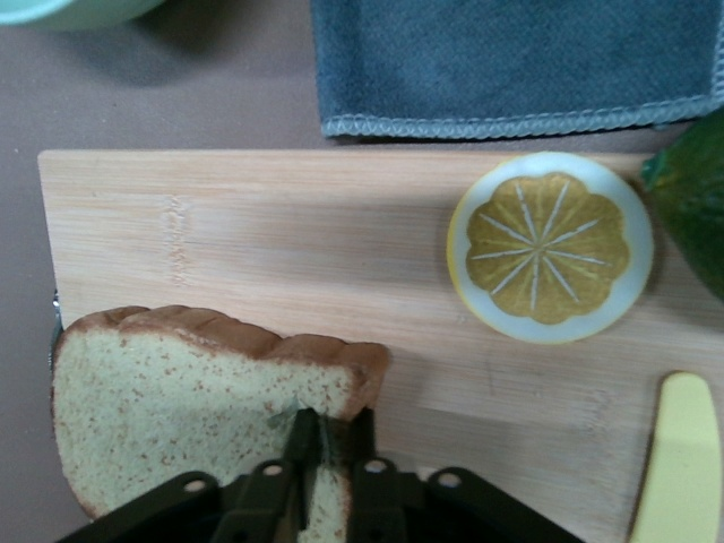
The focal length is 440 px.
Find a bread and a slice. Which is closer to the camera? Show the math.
Bread: pixel (170, 390), depth ≈ 16.5 cm
Slice: pixel (551, 242), depth ≈ 13.0 cm
Depths: 13.0 < 16.5
Closer to the camera: slice
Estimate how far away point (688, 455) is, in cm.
13.4
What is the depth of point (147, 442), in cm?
17.3
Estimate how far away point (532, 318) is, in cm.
13.7
